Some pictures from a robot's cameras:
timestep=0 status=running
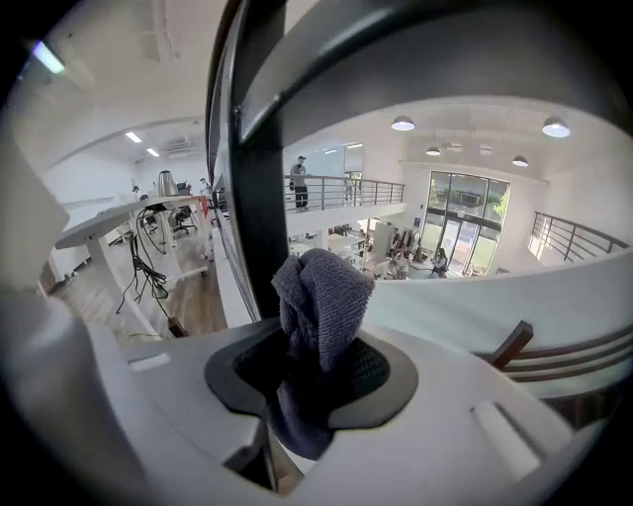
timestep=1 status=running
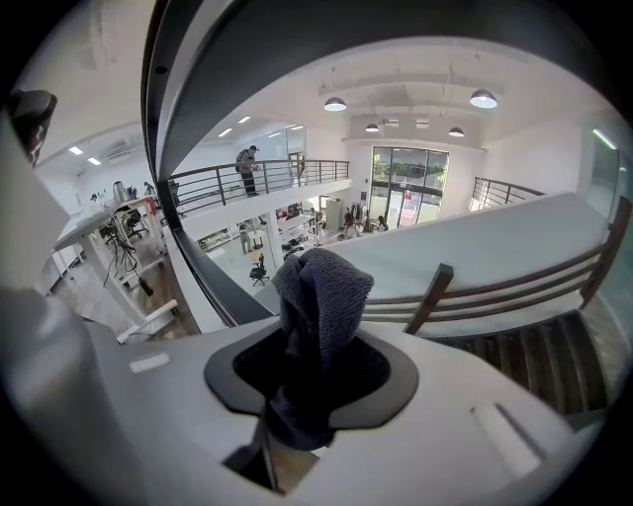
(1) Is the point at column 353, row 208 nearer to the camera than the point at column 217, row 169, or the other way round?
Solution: the point at column 217, row 169
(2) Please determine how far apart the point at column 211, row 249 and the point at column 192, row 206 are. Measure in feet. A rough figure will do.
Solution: 17 feet
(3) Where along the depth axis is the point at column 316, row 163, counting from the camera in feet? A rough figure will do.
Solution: 17 feet
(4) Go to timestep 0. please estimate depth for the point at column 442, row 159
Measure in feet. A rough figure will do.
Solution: 14 feet
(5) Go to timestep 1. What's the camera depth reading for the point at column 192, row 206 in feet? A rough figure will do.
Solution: 8 feet
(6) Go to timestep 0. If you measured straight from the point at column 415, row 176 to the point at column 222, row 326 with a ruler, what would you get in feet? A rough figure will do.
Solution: 26 feet
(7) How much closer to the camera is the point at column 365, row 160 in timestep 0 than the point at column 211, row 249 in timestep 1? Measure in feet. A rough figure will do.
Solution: 9 feet
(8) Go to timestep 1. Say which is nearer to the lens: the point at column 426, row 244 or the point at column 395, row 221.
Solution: the point at column 426, row 244
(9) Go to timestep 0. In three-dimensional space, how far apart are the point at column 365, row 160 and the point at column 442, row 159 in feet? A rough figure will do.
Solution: 11 feet
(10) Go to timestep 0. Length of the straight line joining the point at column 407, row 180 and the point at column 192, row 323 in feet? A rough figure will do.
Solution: 27 feet
